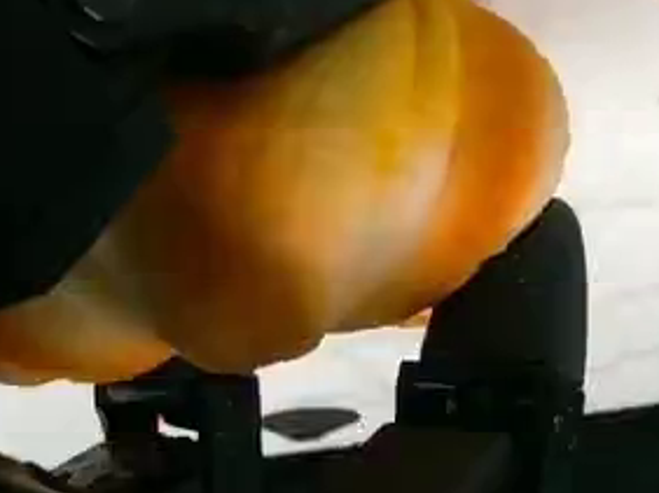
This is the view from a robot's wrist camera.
Q1. Which is the closer of the two, the spot at pixel (x=646, y=10) or the spot at pixel (x=622, y=120)?
A1. Closer: the spot at pixel (x=646, y=10)

Q2. Where along the depth axis is the spot at pixel (x=559, y=29), counting from the camera?
A2. Depth: 182 mm.

Q3. Depth to the spot at pixel (x=239, y=150), please.
A3. It's 91 mm away.

